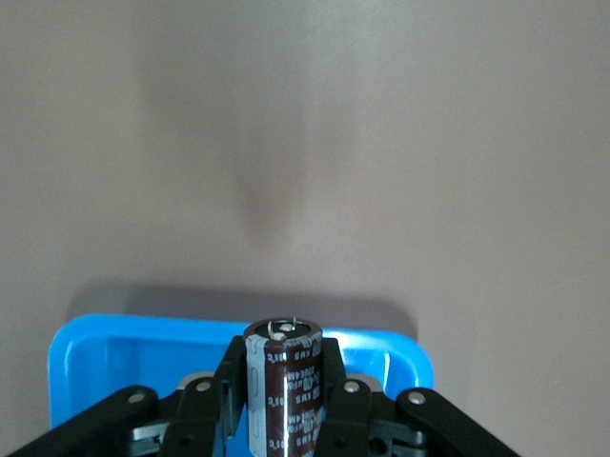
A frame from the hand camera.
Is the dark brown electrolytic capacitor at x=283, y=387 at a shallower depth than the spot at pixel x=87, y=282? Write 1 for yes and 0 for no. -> 1
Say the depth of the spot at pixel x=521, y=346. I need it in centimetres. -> 28.4 cm.
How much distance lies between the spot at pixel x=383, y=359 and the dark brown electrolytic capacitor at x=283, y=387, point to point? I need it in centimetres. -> 17.3 cm.
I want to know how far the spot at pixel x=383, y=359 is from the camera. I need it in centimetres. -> 28.2 cm.
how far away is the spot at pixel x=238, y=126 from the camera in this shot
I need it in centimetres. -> 25.4 cm.
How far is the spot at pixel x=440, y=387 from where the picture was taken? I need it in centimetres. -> 28.8 cm.
